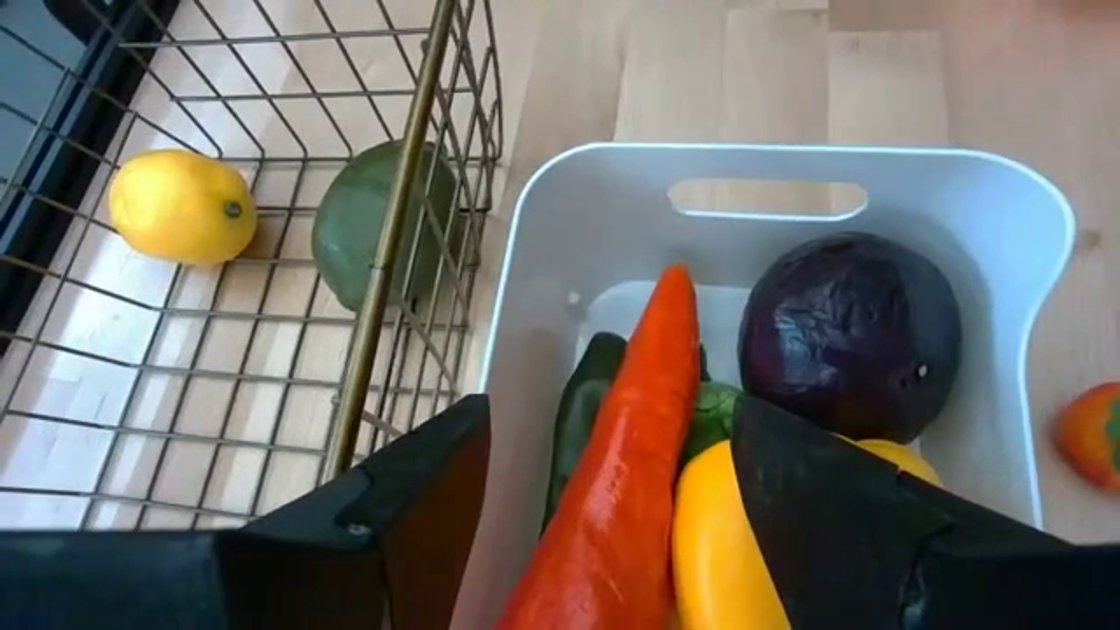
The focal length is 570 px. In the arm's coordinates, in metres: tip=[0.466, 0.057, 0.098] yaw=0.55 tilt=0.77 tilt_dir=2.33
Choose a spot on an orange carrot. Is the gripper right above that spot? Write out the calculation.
Orange carrot: pixel (632, 457)
Where the gripper would land: (636, 456)
Offset right in the picture ≈ -0.001 m
Offset up in the picture ≈ 0.001 m
Picture right, in the arm's axes = (cos(yaw), sin(yaw)) = (cos(0.55), sin(0.55)) = (0.853, 0.523)
Picture up, in the arm's axes = (-sin(yaw), cos(yaw)) = (-0.523, 0.853)
Move = offset right × picture right + offset up × picture up = -0.001 × (0.853, 0.523) + 0.001 × (-0.523, 0.853) = (-0.001, 0.000) m
Goal = tip + move = (0.466, 0.057) + (-0.001, 0.000) = (0.465, 0.057) m
Distance to move = √((-0.001)² + 0.000²) = 0.001 m
Lined up (within 0.02 m)? 0.001 < 0.02, so yes
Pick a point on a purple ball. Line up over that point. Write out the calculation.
Purple ball: pixel (851, 333)
Where the gripper would land: (636, 456)
Offset right in the picture ≈ 0.059 m
Offset up in the picture ≈ 0.031 m
Picture right, in the arm's axes = (cos(yaw), sin(yaw)) = (cos(0.55), sin(0.55)) = (0.853, 0.523)
Picture up, in the arm's axes = (-sin(yaw), cos(yaw)) = (-0.523, 0.853)
Move = offset right × picture right + offset up × picture up = 0.059 × (0.853, 0.523) + 0.031 × (-0.523, 0.853) = (0.034, 0.057) m
Goal = tip + move = (0.466, 0.057) + (0.034, 0.057) = (0.500, 0.114) m
Distance to move = √(0.034² + 0.057²) = 0.066 m
Lined up to begin with (within 0.02 m)? 0.066 ≥ 0.02, so no
